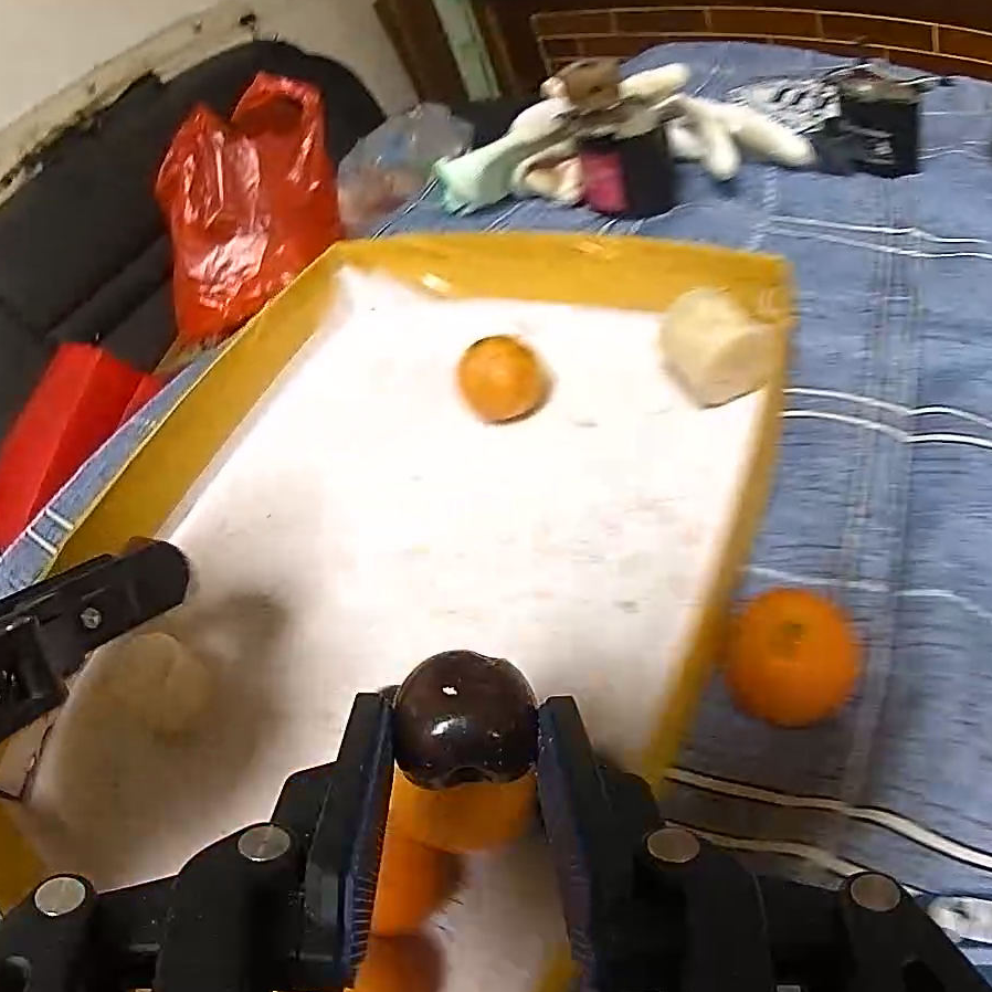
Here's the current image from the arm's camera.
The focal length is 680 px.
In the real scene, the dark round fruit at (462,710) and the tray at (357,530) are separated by 0.151 m, point to point.
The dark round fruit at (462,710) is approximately 0.025 m in width.
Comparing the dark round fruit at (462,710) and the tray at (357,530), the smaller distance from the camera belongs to the dark round fruit.
